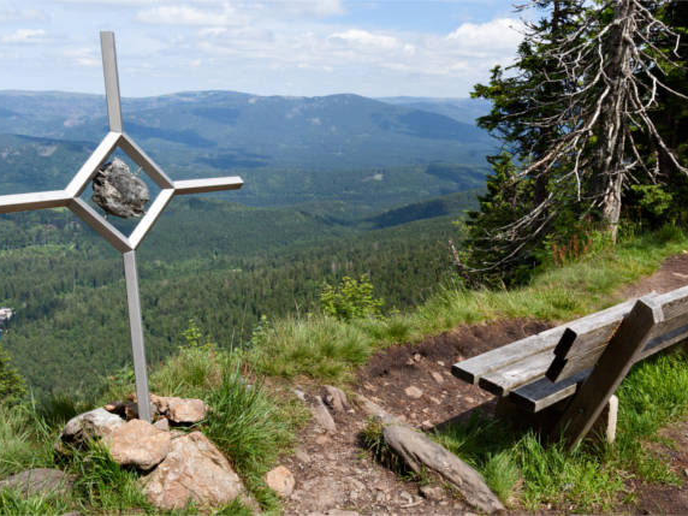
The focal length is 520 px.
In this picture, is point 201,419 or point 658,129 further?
point 658,129

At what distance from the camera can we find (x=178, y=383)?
3435 mm

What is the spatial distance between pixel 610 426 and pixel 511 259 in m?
7.33

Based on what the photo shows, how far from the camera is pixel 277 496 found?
259 centimetres

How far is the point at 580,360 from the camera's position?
2.51 metres

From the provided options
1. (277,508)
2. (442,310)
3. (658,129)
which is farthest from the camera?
(658,129)

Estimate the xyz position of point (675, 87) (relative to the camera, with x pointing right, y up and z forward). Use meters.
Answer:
(6.91, 3.55, 10.64)

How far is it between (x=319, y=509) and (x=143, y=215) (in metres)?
1.77

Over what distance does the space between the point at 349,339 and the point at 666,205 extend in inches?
317

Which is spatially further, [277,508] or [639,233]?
[639,233]

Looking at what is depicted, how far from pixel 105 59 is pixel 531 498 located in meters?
3.09

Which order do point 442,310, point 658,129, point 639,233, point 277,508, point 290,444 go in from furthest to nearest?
point 658,129
point 639,233
point 442,310
point 290,444
point 277,508

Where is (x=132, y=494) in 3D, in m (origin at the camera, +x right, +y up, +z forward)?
(-0.93, -1.04, 2.31)

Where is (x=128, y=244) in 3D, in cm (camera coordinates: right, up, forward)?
(-113, 7, 276)

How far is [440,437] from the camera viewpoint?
10.2 ft

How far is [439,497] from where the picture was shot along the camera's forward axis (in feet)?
8.44

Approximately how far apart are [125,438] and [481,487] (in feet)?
5.71

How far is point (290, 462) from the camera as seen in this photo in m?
2.90

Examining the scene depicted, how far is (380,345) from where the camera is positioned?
4555 millimetres

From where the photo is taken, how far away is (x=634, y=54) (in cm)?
723

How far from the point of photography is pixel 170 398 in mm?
3001

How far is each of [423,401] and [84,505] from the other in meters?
2.38

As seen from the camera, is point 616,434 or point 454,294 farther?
point 454,294
